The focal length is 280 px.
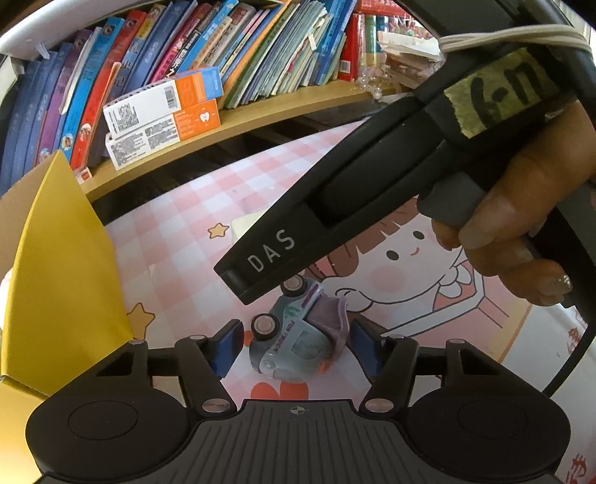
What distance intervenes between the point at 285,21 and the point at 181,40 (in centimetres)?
16.1

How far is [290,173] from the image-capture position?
0.301m

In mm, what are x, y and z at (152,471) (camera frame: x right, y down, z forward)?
(-28, 41, 35)

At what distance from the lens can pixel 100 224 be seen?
218mm

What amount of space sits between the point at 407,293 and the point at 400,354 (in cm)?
11.5

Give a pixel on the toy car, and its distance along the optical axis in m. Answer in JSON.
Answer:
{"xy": [294, 342], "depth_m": 0.126}

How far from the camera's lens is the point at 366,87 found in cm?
39.1

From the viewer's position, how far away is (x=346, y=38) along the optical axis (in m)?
0.384

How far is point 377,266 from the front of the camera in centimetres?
20.8

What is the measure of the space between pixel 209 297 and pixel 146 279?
6.6 cm

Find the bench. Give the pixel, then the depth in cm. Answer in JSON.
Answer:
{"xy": [194, 238], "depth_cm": 24.1}

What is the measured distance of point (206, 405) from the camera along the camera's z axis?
0.195 ft

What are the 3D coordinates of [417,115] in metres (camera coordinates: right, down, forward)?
(0.025, -0.030, 0.050)

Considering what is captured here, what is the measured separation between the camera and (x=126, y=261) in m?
0.227

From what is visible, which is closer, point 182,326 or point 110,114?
point 182,326

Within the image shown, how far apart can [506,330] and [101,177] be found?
43.4 cm

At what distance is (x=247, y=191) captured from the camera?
0.927ft

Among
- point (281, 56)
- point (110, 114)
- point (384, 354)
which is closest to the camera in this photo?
point (384, 354)

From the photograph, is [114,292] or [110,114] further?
[110,114]
